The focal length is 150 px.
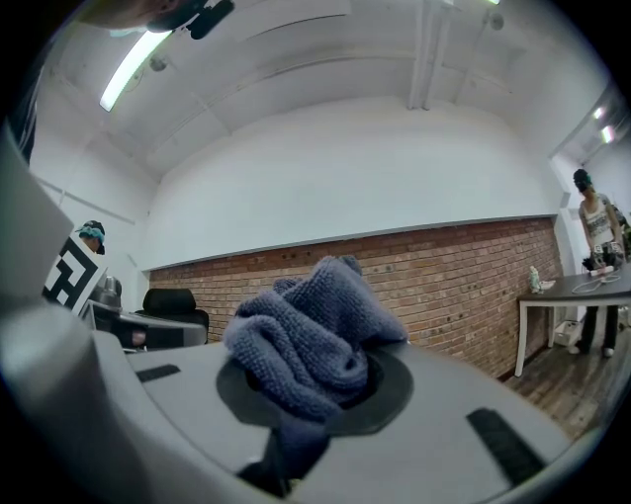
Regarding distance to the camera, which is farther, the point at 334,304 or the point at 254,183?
the point at 254,183

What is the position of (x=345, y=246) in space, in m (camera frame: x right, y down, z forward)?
(0.212, -0.038, 1.037)

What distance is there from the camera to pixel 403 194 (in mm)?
892

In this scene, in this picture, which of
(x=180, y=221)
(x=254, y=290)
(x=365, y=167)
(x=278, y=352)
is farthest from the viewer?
(x=180, y=221)

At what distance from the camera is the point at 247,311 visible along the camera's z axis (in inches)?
2.88

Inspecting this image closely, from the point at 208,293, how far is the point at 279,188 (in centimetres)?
115.6

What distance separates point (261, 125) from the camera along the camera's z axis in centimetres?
144.3

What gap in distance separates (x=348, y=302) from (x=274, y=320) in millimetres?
40

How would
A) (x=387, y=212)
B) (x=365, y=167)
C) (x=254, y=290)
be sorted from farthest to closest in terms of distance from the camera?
(x=254, y=290)
(x=365, y=167)
(x=387, y=212)

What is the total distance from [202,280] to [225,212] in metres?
0.705

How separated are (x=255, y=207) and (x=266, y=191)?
0.516 ft

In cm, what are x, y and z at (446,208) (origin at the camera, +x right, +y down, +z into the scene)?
(89.9, -30.2, 80.4)

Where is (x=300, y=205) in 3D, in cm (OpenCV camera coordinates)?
(-11.0, -33.5, 103.4)

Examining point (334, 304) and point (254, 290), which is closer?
point (334, 304)

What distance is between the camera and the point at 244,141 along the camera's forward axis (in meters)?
1.419

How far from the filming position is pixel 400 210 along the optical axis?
87.3 cm

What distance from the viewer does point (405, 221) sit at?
2.792 ft

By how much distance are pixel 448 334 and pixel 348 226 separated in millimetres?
1023

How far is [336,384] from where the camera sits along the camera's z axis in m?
0.061

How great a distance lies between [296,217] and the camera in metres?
1.016

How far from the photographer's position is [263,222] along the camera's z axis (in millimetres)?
1069

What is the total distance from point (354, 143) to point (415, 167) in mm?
534
